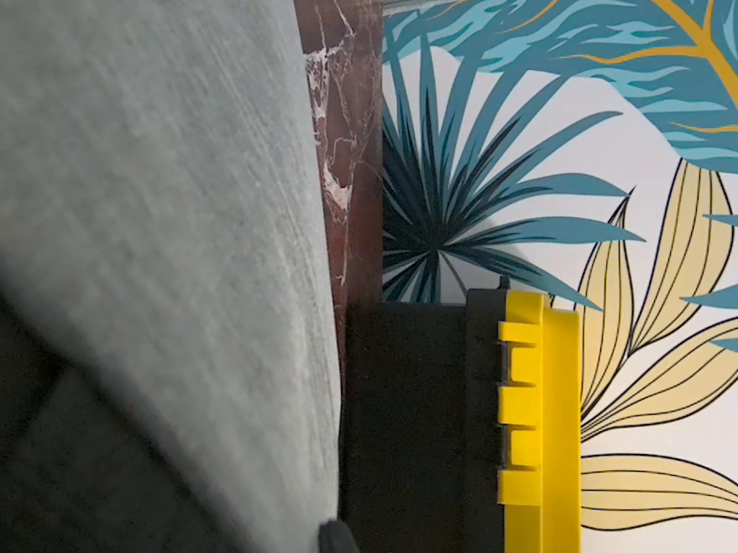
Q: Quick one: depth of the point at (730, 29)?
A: 55.3 centimetres.
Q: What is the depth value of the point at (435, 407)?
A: 46.8 centimetres.
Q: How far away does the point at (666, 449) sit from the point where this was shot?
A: 58.9 centimetres.
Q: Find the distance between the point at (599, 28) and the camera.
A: 58.3 centimetres.
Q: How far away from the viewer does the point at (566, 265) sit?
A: 60.4 centimetres.
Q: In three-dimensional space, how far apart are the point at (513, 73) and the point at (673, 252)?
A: 22.1 centimetres.
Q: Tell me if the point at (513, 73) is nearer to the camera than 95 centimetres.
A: Yes.
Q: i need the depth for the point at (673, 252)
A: 57.7 centimetres.
